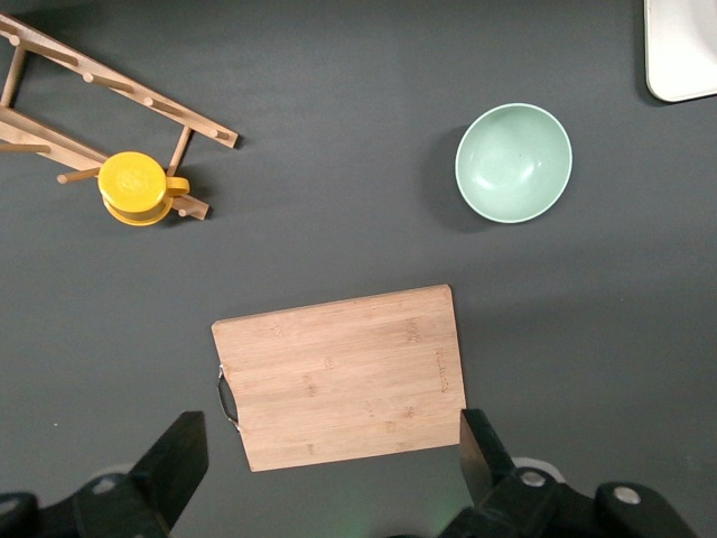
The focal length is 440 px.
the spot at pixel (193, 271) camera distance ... 23.4 inches
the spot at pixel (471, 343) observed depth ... 23.9 inches
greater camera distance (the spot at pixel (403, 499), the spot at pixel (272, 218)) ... The spot at pixel (403, 499)
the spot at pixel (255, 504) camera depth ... 26.7 inches
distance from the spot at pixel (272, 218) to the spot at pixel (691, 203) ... 21.5 inches
